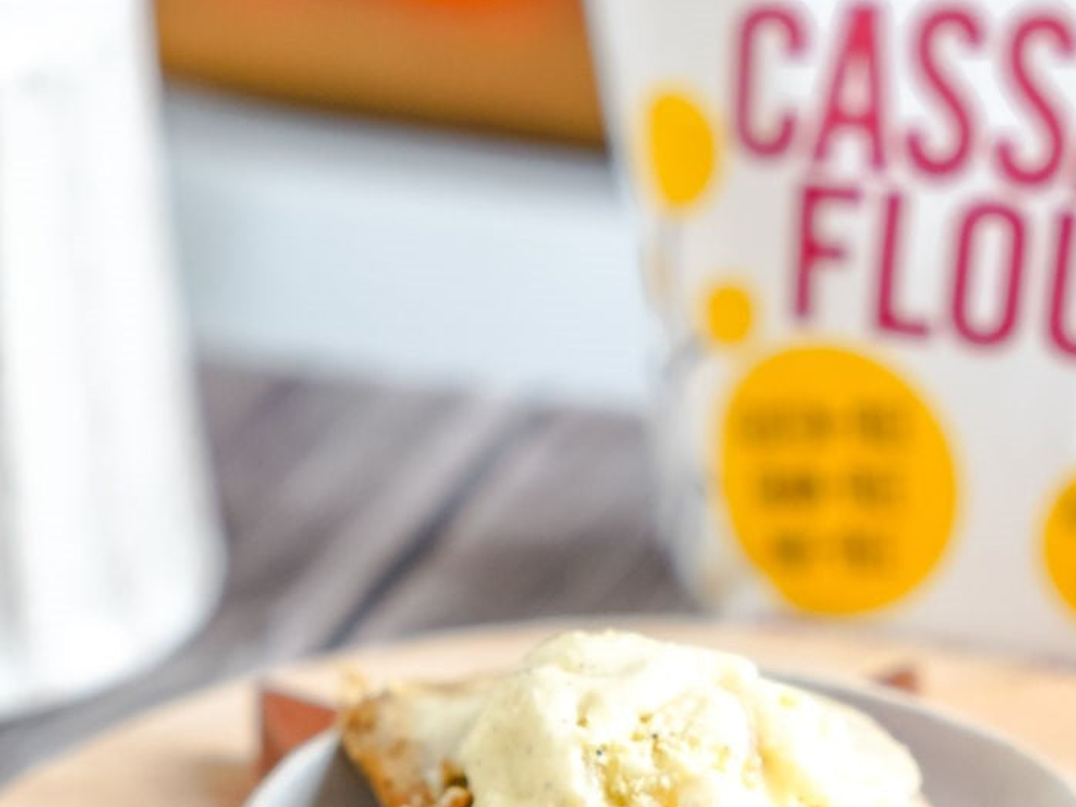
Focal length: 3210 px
Depth to the scoop of vanilla ice cream at (680,766), please.
A) 21.8 inches B) 15.2 inches
Answer:
A)
